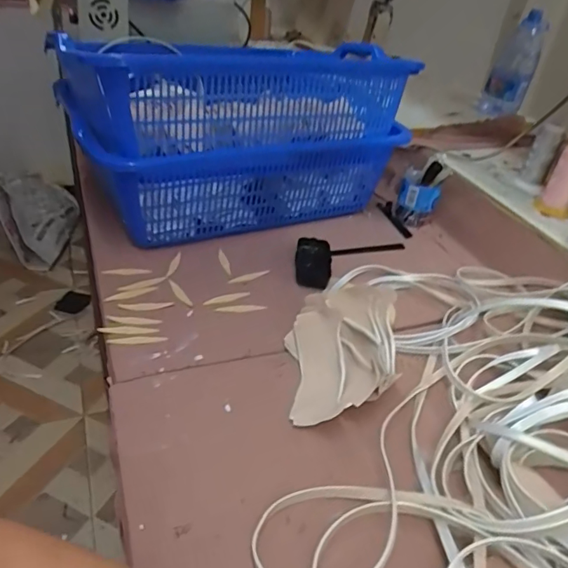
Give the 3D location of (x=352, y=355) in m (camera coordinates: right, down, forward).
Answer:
(0.080, 0.083, 0.578)

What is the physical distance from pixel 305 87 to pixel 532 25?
695 millimetres

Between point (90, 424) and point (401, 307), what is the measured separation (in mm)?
935

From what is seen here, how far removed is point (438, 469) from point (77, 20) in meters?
1.03

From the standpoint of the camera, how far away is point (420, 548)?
0.42 metres

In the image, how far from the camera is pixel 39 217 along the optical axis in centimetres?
193.0

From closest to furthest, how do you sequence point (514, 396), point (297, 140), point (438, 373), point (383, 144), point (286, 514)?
point (286, 514)
point (514, 396)
point (438, 373)
point (297, 140)
point (383, 144)

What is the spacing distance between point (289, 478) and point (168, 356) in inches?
8.29

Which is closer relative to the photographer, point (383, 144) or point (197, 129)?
point (197, 129)

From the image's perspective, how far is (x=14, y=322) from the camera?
160.2cm

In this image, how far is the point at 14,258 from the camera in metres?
1.83

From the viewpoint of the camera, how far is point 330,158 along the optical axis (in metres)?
0.80

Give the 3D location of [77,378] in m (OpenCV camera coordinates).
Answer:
(-0.589, 0.271, 1.425)

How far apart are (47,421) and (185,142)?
0.96 meters

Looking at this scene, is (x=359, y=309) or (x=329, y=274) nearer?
(x=359, y=309)

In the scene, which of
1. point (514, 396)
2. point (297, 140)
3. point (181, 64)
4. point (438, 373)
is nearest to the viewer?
point (514, 396)

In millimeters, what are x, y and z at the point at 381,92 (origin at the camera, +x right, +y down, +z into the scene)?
(152, -299, 780)

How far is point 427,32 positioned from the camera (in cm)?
148.0

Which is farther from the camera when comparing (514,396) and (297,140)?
(297,140)

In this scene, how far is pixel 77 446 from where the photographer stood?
122.4cm

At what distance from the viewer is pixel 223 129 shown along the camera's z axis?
0.71 m

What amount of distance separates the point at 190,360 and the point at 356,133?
0.45 meters

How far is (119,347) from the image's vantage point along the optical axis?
59.7cm
